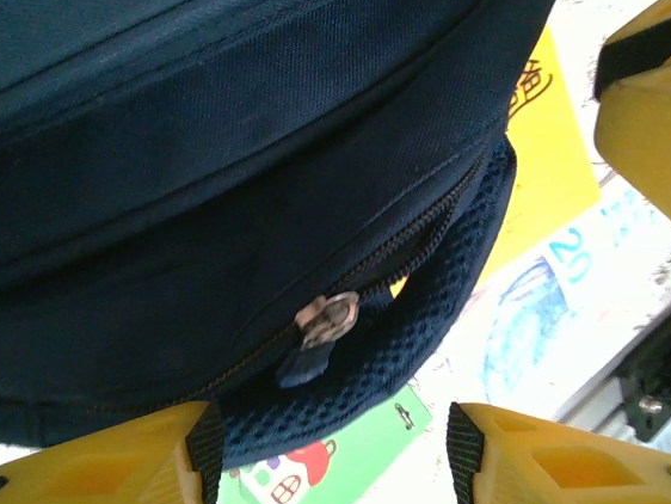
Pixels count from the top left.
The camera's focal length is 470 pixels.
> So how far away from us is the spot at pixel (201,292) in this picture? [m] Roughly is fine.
0.10
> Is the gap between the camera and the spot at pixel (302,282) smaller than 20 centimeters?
yes
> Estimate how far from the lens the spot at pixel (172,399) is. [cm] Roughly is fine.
10
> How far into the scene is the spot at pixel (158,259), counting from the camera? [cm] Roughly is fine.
10
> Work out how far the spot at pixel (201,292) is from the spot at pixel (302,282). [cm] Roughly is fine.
2
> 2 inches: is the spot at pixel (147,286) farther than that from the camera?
yes
